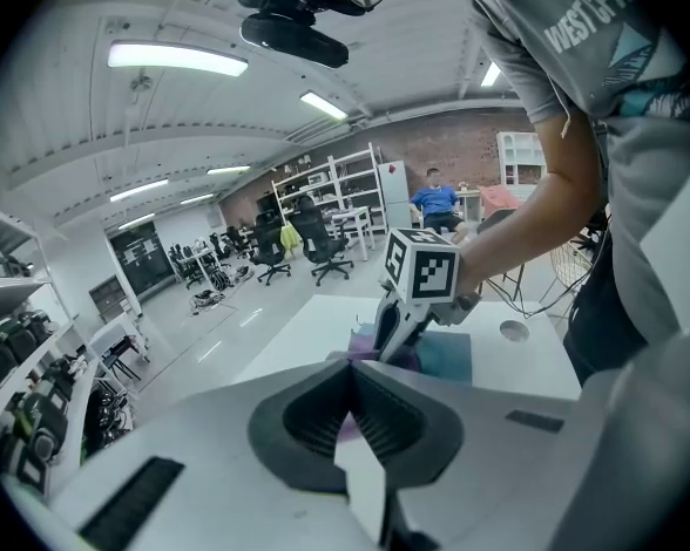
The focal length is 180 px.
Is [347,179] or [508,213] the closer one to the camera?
[508,213]

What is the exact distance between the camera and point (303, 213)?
1.958 meters

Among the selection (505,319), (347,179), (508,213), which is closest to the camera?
(505,319)

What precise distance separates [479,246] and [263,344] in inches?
71.49

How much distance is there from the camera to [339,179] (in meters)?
3.795

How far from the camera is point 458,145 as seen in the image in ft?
9.519

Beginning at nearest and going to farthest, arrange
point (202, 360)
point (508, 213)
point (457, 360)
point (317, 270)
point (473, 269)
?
point (473, 269) → point (457, 360) → point (508, 213) → point (202, 360) → point (317, 270)

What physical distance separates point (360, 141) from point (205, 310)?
477.8 cm

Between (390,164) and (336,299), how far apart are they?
3726mm

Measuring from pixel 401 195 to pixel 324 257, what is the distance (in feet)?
7.954

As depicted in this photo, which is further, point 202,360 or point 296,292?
point 296,292

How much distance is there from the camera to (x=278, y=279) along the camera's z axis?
2922mm

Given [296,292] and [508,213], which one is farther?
[296,292]

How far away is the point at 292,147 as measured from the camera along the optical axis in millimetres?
4110

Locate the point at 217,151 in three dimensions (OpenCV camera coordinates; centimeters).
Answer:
(-284.6, -276.6, 298.3)

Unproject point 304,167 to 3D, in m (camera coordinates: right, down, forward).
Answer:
(-1.043, -2.789, 4.088)

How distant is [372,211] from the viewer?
3.935 m

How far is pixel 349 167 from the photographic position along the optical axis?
3915 mm

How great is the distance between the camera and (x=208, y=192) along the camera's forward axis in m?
4.766

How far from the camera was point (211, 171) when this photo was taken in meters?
3.203

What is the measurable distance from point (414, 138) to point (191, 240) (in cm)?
696.3

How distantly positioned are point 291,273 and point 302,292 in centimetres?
82.8

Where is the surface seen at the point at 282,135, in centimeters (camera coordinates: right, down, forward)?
(-144.2, -320.9, 331.6)
